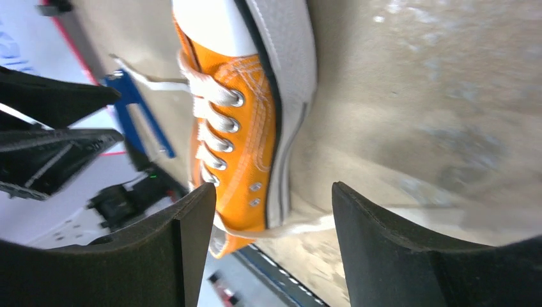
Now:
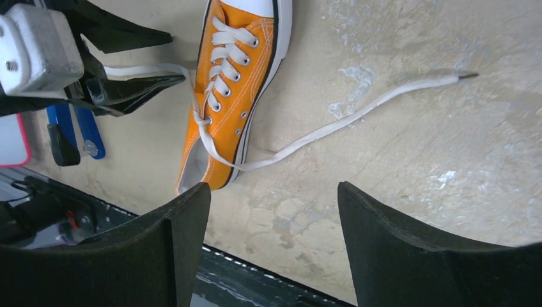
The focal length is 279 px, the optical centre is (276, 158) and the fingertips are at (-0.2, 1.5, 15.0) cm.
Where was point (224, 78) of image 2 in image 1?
[210, 149]
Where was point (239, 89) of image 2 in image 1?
[236, 160]
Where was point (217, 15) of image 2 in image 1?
[182, 48]
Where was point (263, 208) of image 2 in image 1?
[320, 258]
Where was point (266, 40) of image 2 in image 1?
[256, 93]
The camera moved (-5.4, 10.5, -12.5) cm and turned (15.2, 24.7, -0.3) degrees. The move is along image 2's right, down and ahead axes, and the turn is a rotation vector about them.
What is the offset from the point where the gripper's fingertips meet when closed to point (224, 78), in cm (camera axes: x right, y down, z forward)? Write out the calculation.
In image 1: (210, 149)
Lens distortion: small
With the camera's turn undone = (210, 149) rotated by (-15.2, -24.7, 0.3) degrees = (52, 232)
Parallax in x = 52 - 224 = -172 px
Pixels from centre = 52 - 276 = -224 px
Depth = (focal length * move right - pixels from centre * move ahead) / parallax = (279 * (-5.4) - (-224) * (-12.5)) / (-172) = (-1506.6 - 2800) / (-172) = -4306.6 / (-172) = 25.0 cm
Right of the camera = (x - centre x) * depth / focal length = (224 - 276) * 25.0 / 279 = -4.7 cm
Down from the camera = (y - centre y) * depth / focal length = (78 - 158) * 25.0 / 279 = -7.2 cm
From the fingertips = (right, down, depth) - fingertips = (-4.7, -7.2, 25.0) - (-0.2, 1.5, 15.0) = (-4.5, -8.7, 10.0) cm
Is that point where the fingertips would close? no
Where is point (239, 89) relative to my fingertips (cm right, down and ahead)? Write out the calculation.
In image 1: (236, 160)
Lens distortion: small
With the camera's turn undone = (236, 160) rotated by (-15.2, -24.7, 0.3) degrees = (90, 244)
Parallax in y = 244 - 89 = 155 px
Pixels from centre = 244 - 158 = 86 px
Depth = (focal length * move down - pixels from centre * move ahead) / parallax = (279 * 10.5 - 86 * (-12.5)) / 155 = (2929.5 - (-1075)) / 155 = 4004.5 / 155 = 25.8 cm
Right of the camera = (x - centre x) * depth / focal length = (239 - 276) * 25.8 / 279 = -3.4 cm
Down from the camera = (y - centre y) * depth / focal length = (89 - 158) * 25.8 / 279 = -6.4 cm
From the fingertips = (right, down, depth) - fingertips = (-3.4, -6.4, 25.8) - (-0.2, 1.5, 15.0) = (-3.2, -7.9, 10.8) cm
Is that point where the fingertips would close? no
